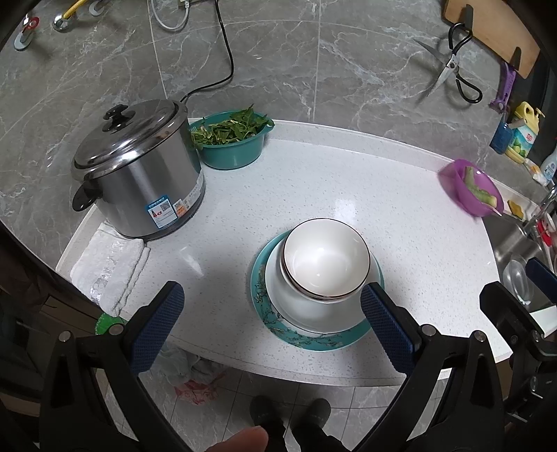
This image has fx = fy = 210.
Prompt: How far into the scene is the point at (315, 50), counting from the camera?
Options: 0.529 meters | 0.368 meters
Response: 0.368 meters

Prompt: Need depth of the point at (347, 102) from the camera.
Options: 0.107 meters | 0.458 meters | 0.174 meters | 0.282 meters
Response: 0.458 meters

Prompt: What's the range from the camera to the point at (181, 91)?
Options: 1.074 meters | 0.520 meters
Response: 0.520 meters

Prompt: What's the distance from my viewpoint to the point at (108, 255)?
Options: 0.192 meters | 0.113 meters | 0.327 meters | 0.557 meters
Response: 0.327 meters

Prompt: Find the real distance, not the image one, between the point at (181, 91) and the point at (315, 50).
Options: 0.411 meters | 0.211 meters
Response: 0.411 meters

Prompt: For this image, determine the depth of the point at (259, 170).
Options: 0.471 meters | 0.699 meters
Response: 0.471 meters

Prompt: I need to know which of the point at (395, 338) and the point at (239, 284) is farther from the camera.
Options: the point at (239, 284) | the point at (395, 338)
Response: the point at (239, 284)

